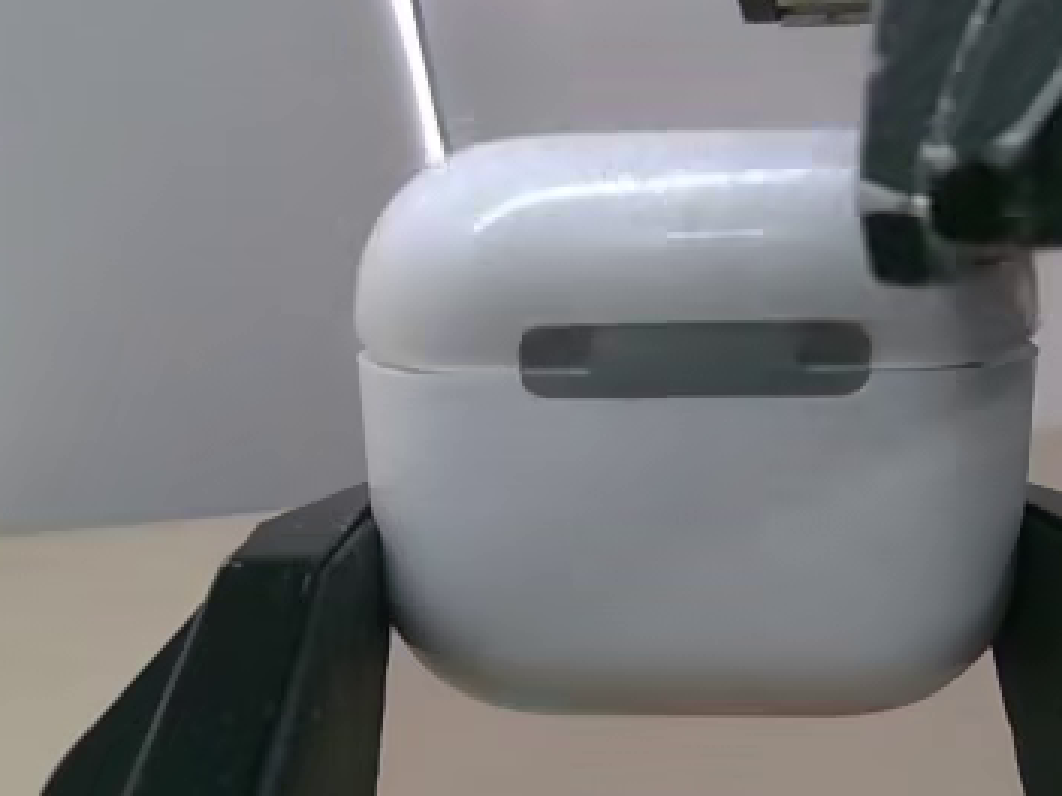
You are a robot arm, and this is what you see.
1. 1 inch wide hole, the white case @ <689, 426> pass or not
(Y/N)
N.
2. What distance separates the white case @ <689, 426> from the camera?
3.1 inches.
